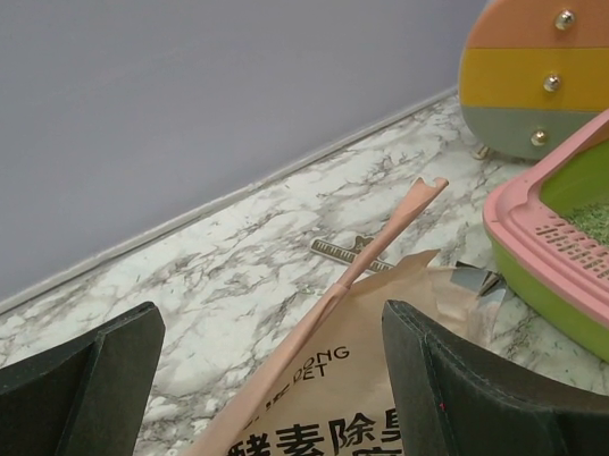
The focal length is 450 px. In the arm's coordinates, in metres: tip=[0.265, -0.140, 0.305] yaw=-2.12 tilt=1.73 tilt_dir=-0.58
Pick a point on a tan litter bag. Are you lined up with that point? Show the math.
Tan litter bag: at (305, 447)
Where the gripper would land if it went straight down: (311, 445)
Offset right in the picture ~ -0.004 m
Offset up in the picture ~ 0.000 m
Picture right, in the arm's axes = (cos(yaw), sin(yaw)) = (cos(-2.12), sin(-2.12)) = (-0.522, -0.853)
Picture up, in the arm's axes = (-sin(yaw), cos(yaw)) = (0.853, -0.522)
Move = offset right * picture right + offset up * picture up = -0.004 * (-0.522, -0.853) + 0.000 * (0.853, -0.522) = (0.002, 0.003) m
Goal = tip + move = (0.265, -0.140) + (0.002, 0.003) = (0.267, -0.137) m
Length of the move = sqrt(0.002**2 + 0.003**2) = 0.004 m
Lined up (within 0.02 m)? 0.004 < 0.02, so yes
